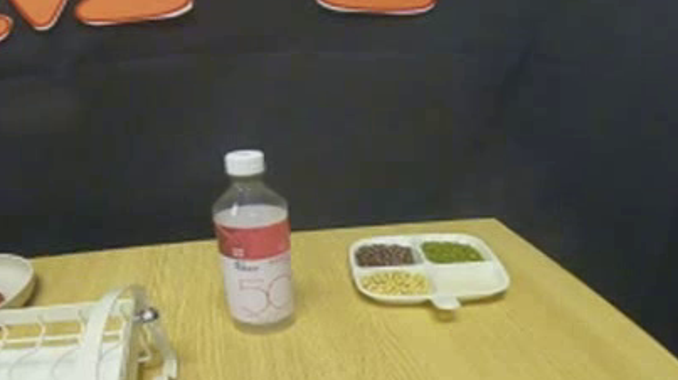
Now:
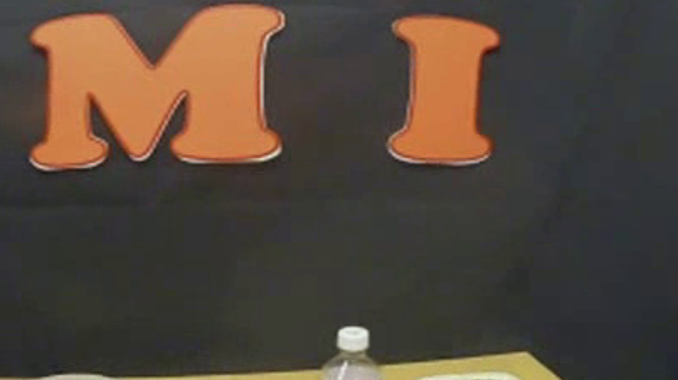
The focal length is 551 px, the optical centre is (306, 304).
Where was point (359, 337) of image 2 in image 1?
[251, 159]
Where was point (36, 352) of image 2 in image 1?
out of view
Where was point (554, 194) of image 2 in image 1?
[512, 48]
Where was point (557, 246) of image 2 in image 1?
[521, 106]
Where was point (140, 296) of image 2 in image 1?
[53, 175]
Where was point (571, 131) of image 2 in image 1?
out of view
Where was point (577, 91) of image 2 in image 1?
out of view
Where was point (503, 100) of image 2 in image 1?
out of view
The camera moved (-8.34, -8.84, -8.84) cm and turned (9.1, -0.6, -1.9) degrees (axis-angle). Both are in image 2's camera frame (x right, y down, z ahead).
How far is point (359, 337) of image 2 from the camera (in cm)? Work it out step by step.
Same point in image 1: (251, 159)
Lens distortion: too large to triangulate
Estimated depth: about 51.5 cm
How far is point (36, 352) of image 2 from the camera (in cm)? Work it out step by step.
Same point in image 1: out of view, so can't triangulate
Estimated depth: about 79.6 cm
